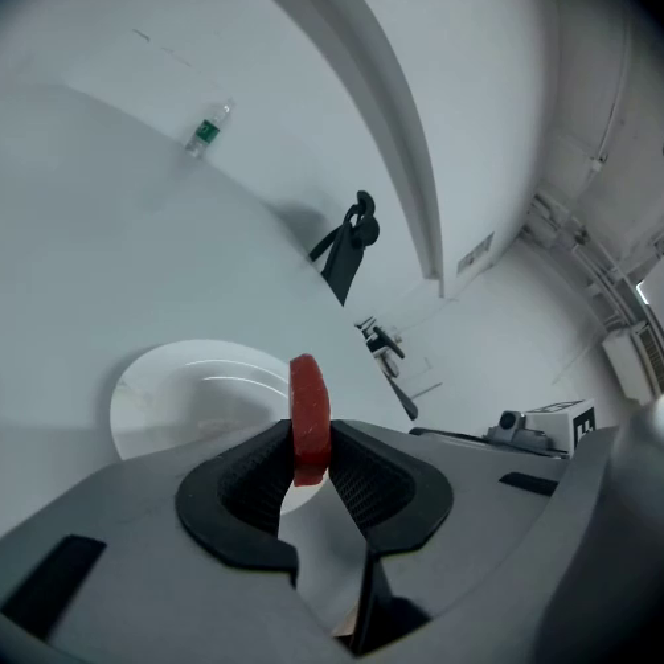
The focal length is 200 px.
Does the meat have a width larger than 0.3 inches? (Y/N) Y.
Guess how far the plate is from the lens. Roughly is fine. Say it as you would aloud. Four inches.
